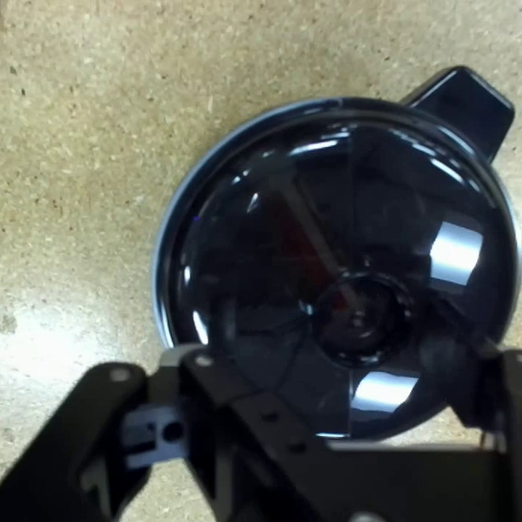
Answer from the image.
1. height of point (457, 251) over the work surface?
6.8 centimeters
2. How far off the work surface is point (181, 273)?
6.4 centimeters
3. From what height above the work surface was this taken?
23.2 centimeters
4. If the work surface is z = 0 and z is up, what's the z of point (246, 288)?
6.9 centimeters
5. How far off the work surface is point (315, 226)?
6.8 centimeters
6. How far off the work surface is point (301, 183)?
6.5 centimeters
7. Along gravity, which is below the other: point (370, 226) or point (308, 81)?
point (308, 81)
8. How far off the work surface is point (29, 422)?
0.0 centimeters
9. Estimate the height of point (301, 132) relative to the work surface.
6.0 centimeters
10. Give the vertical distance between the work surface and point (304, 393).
7.3 centimeters
